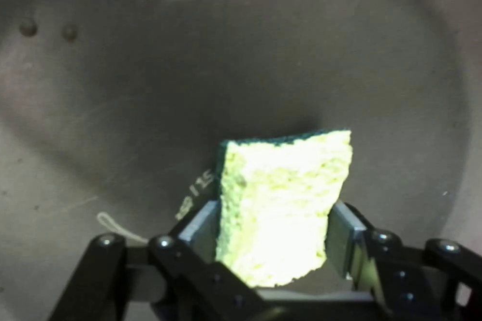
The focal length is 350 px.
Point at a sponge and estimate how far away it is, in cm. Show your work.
Pixel: (282, 193)
Endpoints: (220, 203), (330, 210)
Size in the image = sqrt((330 - 220)**2 + (210 - 203)**2) = 110 px
Physical size ~ 4.7 cm
Distance = focal length * physical size / size in the image = 350 * 4.7 / 110 = 15.0 cm
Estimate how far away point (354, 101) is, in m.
0.149
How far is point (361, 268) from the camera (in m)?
0.115
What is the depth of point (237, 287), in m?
0.093
